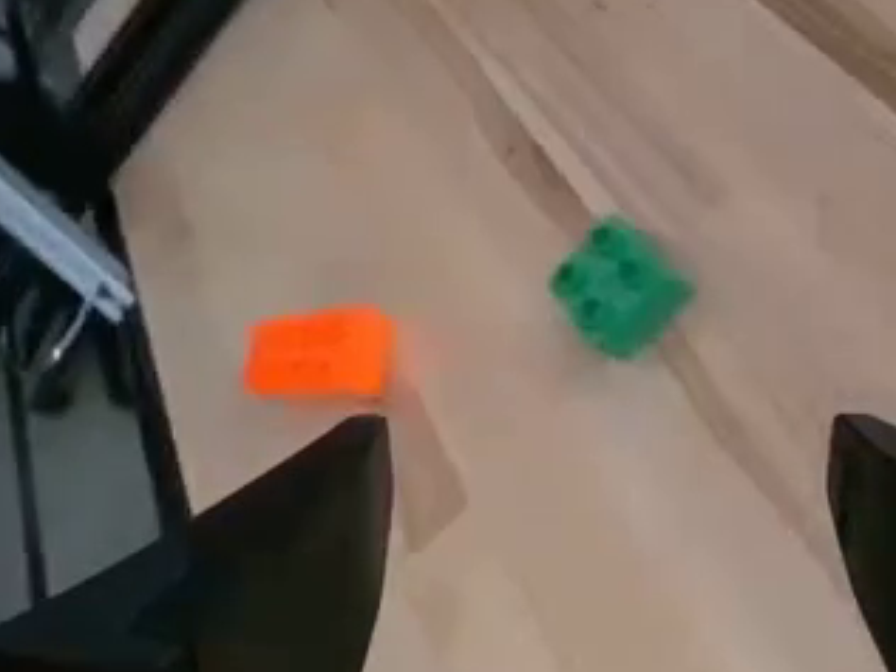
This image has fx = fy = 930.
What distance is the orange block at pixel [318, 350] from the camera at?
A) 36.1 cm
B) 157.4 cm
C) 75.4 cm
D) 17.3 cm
A) 36.1 cm
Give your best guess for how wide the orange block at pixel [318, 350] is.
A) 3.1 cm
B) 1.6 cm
A) 3.1 cm
